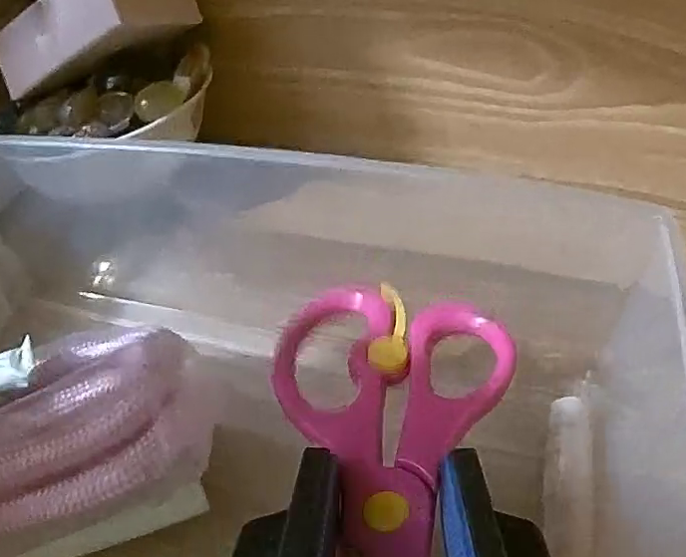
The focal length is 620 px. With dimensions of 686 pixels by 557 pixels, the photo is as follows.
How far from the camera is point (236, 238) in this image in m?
0.198

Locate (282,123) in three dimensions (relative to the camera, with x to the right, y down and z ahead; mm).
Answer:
(-32, -81, 314)

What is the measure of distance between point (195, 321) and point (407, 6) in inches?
6.46

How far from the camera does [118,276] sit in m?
0.228

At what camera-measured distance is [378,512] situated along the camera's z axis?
11.3 centimetres

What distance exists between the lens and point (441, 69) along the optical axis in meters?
0.273

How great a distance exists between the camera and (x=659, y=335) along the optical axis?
0.136 meters

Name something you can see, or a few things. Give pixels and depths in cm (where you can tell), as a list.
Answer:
- coiled pink rope (45, 443)
- wooden desk (593, 77): 25.2 cm

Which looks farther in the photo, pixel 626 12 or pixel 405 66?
pixel 405 66

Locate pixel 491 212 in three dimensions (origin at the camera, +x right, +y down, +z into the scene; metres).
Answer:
(0.041, -0.018, 0.166)

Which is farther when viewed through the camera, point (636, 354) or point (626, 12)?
point (626, 12)

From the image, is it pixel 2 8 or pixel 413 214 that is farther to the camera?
pixel 2 8

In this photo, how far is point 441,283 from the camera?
7.35 inches

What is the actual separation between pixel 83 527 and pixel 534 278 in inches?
5.68

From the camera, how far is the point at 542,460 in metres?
0.173

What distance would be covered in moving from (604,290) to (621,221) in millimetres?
24

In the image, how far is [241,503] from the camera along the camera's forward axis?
17.4 cm

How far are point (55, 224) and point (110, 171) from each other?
4.5 cm
